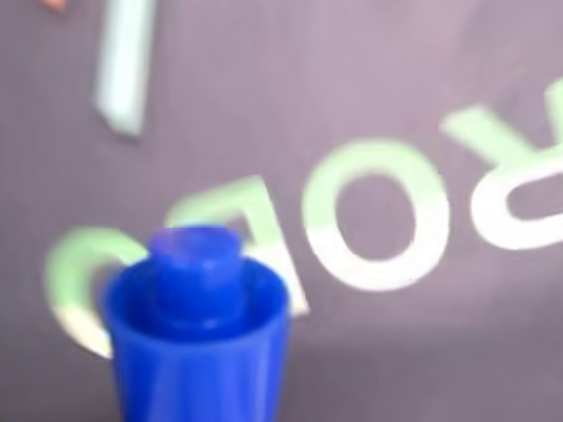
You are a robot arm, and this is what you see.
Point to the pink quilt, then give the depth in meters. Pink quilt not found
